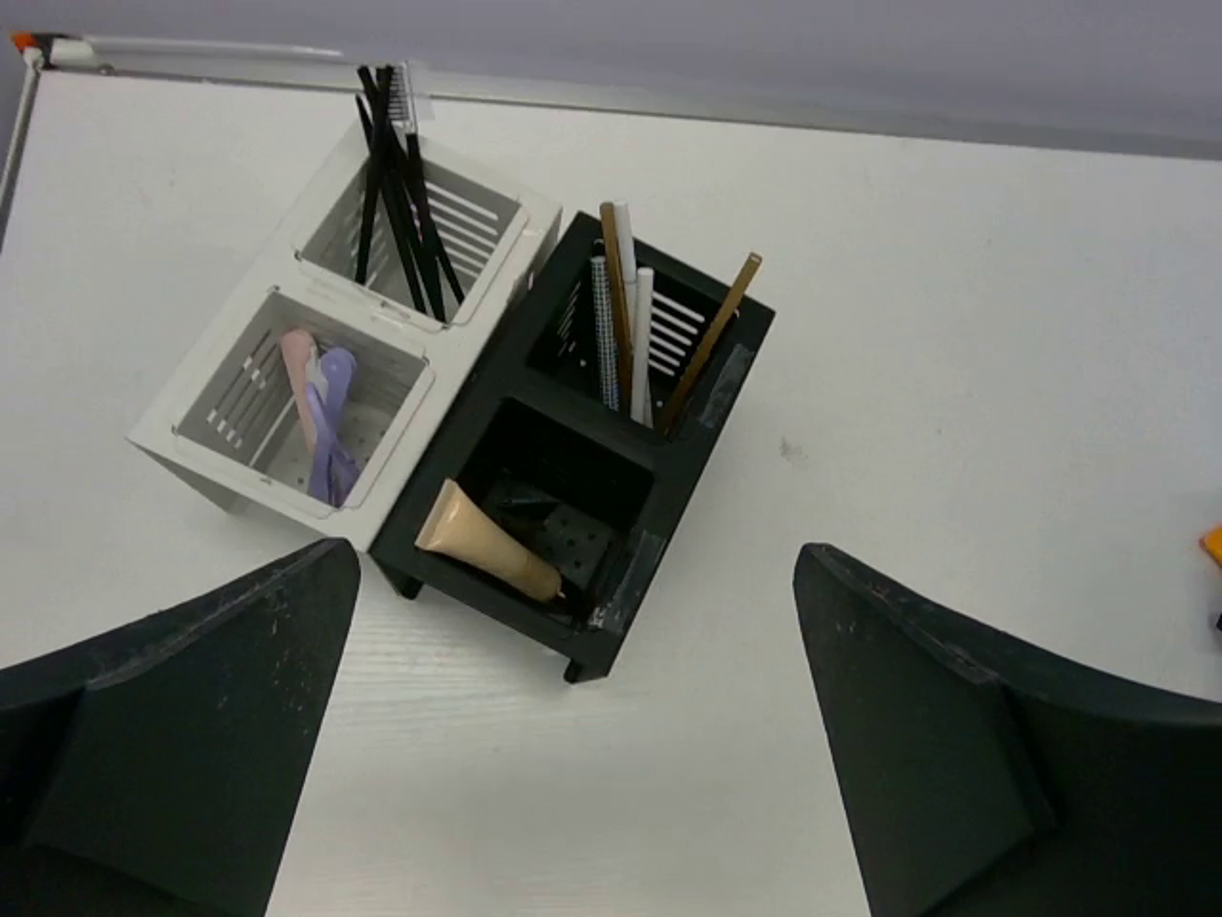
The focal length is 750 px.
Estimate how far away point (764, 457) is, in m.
0.471
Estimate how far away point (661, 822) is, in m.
0.397
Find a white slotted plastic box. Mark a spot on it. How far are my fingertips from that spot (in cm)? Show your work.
Where the fingertips would meet: pixel (576, 555), depth ~ 14.9 cm
White slotted plastic box: pixel (222, 428), depth ~ 33.3 cm
Forward = object depth - fingertip depth = 33.3 - 14.9 = 18.4 cm
Right of the fingertips ~ -16.6 cm
Down from the fingertips ~ -3.5 cm
Total distance = sqrt(forward**2 + right**2 + down**2) = sqrt(18.4**2 + (-16.6)**2 + (-3.5)**2) = 25.0 cm
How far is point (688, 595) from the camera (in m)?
0.437
